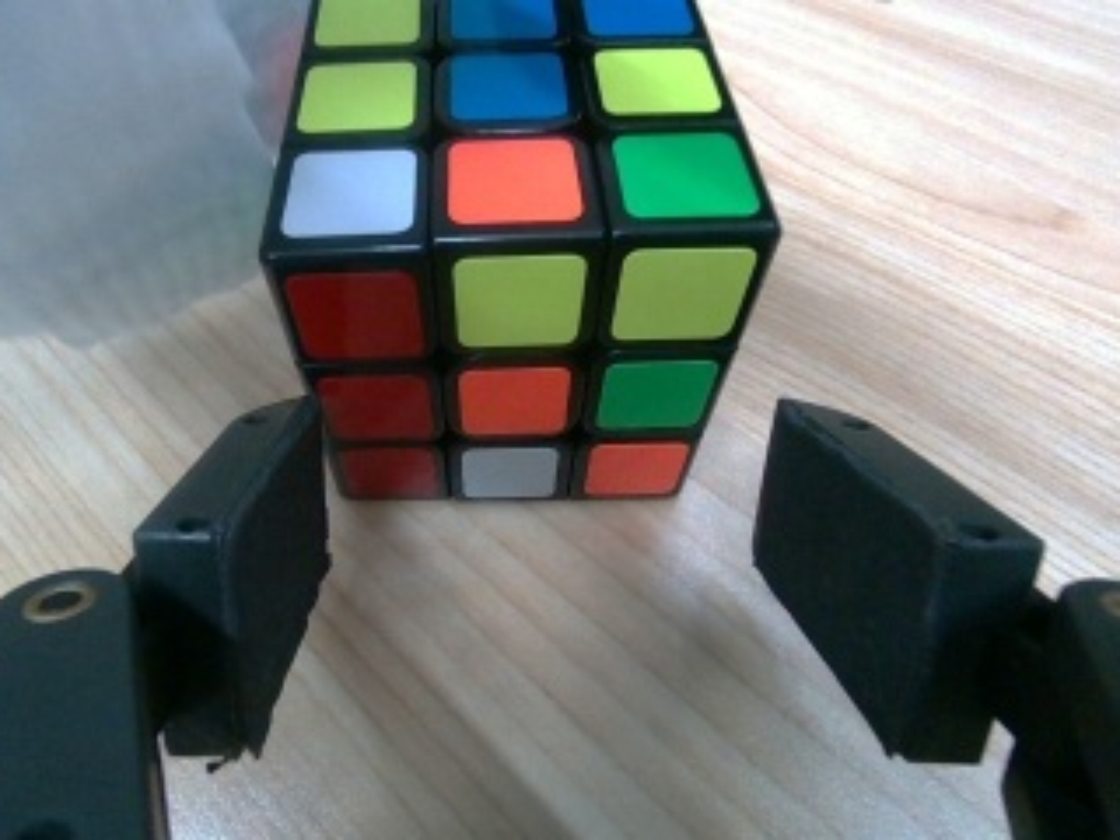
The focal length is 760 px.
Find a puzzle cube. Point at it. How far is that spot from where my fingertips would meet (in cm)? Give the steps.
Where the fingertips would meet: at (528, 463), depth ≈ 11.2 cm
Puzzle cube: at (516, 264), depth ≈ 7.2 cm
Forward = object depth - fingertip depth = 7.2 - 11.2 = -4.0 cm
Right of the fingertips ≈ -0.4 cm
Down from the fingertips ≈ -2.1 cm
Total distance = sqrt(forward^2 + right^2 + down^2) = sqrt((-4.0)^2 + (-0.4)^2 + (-2.1)^2) = 4.5 cm
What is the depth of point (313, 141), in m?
0.080
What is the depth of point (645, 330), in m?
0.079
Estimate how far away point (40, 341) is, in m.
0.151
